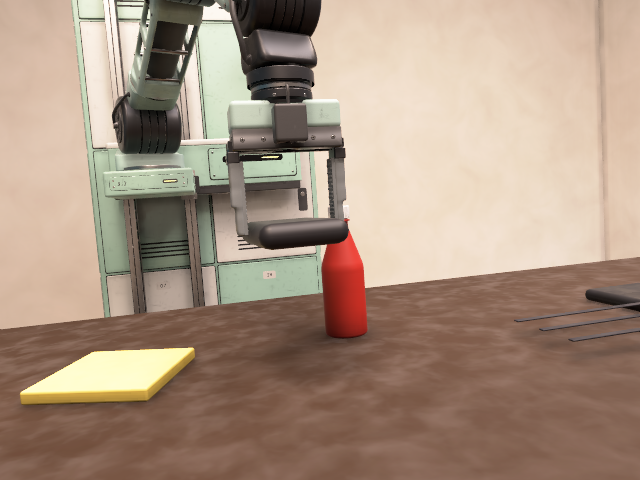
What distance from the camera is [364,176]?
11.614 ft

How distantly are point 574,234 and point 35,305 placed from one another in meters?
3.995

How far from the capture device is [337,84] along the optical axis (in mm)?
3455

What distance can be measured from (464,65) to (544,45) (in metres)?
0.716

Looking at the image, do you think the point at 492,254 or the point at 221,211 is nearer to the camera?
the point at 221,211

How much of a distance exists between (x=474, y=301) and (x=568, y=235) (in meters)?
3.641

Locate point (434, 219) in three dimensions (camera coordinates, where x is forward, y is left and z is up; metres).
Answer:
(3.688, -0.863, 0.154)

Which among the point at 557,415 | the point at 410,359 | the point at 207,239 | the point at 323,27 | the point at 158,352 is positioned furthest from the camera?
the point at 323,27

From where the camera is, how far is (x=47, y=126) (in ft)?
9.978

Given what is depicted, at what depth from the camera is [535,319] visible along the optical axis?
1.928 ft

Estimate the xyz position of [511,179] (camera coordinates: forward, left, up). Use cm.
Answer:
(382.1, -149.5, 47.2)

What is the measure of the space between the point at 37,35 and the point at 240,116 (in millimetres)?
3224

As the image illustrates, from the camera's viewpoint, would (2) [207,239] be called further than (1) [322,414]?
Yes

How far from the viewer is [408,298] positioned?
2.791 feet

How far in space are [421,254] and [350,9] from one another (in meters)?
1.832

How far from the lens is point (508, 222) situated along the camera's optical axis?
3837mm

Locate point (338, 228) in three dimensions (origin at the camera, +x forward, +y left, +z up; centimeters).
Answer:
(46.7, -1.8, 1.1)

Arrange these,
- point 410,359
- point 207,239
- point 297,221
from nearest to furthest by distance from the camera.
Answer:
point 297,221
point 410,359
point 207,239

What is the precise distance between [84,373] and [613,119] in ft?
14.307

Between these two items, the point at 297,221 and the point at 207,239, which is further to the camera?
the point at 207,239

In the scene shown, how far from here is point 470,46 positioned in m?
3.676

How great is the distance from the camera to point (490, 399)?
1.362ft

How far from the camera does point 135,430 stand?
403mm
